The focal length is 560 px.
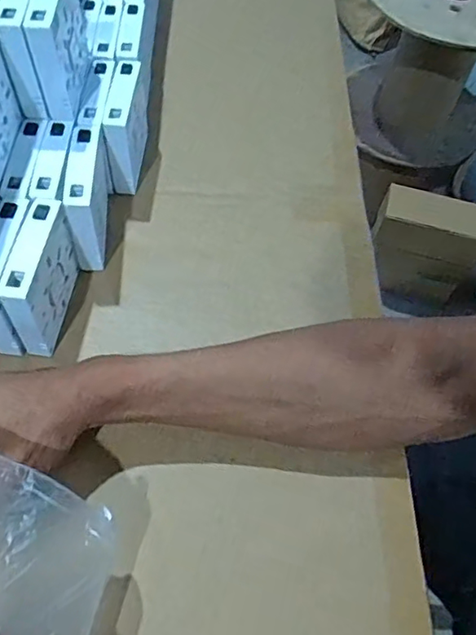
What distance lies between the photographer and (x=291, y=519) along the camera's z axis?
0.39m

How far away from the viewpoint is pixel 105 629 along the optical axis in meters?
0.35

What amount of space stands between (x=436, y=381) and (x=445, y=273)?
95.6 centimetres

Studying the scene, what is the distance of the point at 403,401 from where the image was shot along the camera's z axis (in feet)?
1.22

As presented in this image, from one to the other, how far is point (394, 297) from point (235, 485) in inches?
41.45

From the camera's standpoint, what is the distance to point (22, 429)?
1.109 ft

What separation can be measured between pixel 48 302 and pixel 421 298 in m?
1.10

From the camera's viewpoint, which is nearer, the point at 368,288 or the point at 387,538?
the point at 387,538

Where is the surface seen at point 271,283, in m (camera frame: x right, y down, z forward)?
(0.028, -0.030, 0.478)

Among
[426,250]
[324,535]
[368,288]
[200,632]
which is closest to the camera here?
[200,632]

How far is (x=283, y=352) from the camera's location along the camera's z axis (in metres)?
0.38

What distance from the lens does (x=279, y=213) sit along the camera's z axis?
20.23 inches

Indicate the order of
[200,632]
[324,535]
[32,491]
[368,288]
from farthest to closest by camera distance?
[368,288] → [324,535] → [200,632] → [32,491]

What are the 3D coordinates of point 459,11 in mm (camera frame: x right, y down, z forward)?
(405, -560, 991)

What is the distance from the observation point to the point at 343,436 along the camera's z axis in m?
0.39

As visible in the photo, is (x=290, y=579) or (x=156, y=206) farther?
(x=156, y=206)

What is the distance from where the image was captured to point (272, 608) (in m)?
0.36

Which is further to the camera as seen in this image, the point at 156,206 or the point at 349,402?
the point at 156,206

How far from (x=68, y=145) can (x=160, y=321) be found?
0.16 metres

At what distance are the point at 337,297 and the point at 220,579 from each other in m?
0.23

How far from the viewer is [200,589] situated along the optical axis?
0.36m

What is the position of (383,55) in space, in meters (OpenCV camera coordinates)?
(0.477, -0.860, 1.782)

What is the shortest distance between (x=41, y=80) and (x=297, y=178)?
0.825ft
